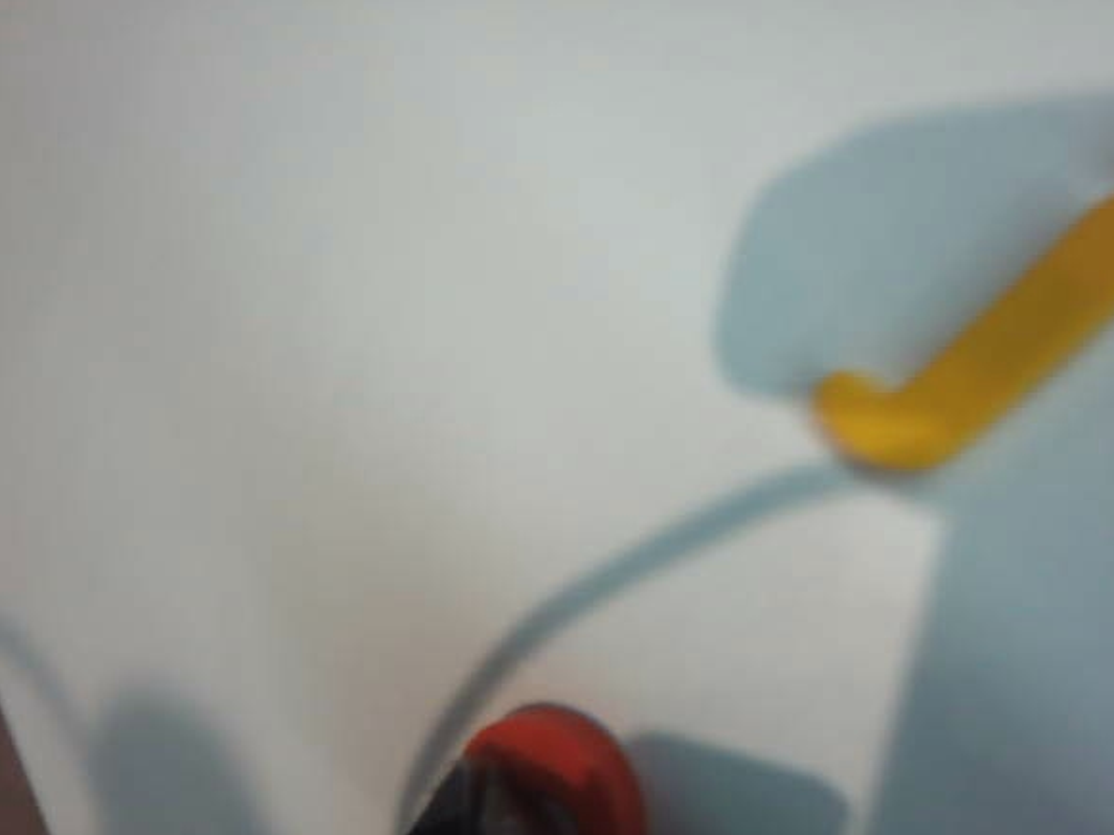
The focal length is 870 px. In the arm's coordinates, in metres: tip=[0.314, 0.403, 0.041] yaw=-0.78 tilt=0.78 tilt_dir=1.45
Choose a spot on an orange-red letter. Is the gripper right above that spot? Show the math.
Orange-red letter: pixel (577, 788)
Where the gripper would land: (489, 784)
Offset right in the picture ≈ 0.012 m
Offset up in the picture ≈ 0.002 m
Picture right, in the arm's axes = (cos(yaw), sin(yaw)) = (cos(-0.78), sin(-0.78)) = (0.711, -0.703)
Picture up, in the arm's axes = (-sin(yaw), cos(yaw)) = (0.703, 0.711)
Move = offset right × picture right + offset up × picture up = 0.012 × (0.711, -0.703) + 0.002 × (0.703, 0.711) = (0.010, -0.007) m
Target = tip + move = (0.314, 0.403) + (0.010, -0.007) = (0.324, 0.396) m
Length of the move = √(0.010² + (-0.007)²) = 0.012 m
Lined up (within 0.02 m)? 0.012 < 0.02, so yes
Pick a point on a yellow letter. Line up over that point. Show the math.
Yellow letter: pixel (998, 361)
Where the gripper would land: (489, 784)
Offset right in the picture ≈ 0.051 m
Offset up in the picture ≈ 0.045 m
Picture right, in the arm's axes = (cos(yaw), sin(yaw)) = (cos(-0.78), sin(-0.78)) = (0.711, -0.703)
Picture up, in the arm's axes = (-sin(yaw), cos(yaw)) = (0.703, 0.711)
Move = offset right × picture right + offset up × picture up = 0.051 × (0.711, -0.703) + 0.045 × (0.703, 0.711) = (0.068, -0.004) m
Target = tip + move = (0.314, 0.403) + (0.068, -0.004) = (0.382, 0.399) m
Length of the move = √(0.068² + (-0.004)²) = 0.068 m
Lined up to begin with (within 0.02 m)? 0.068 ≥ 0.02, so no
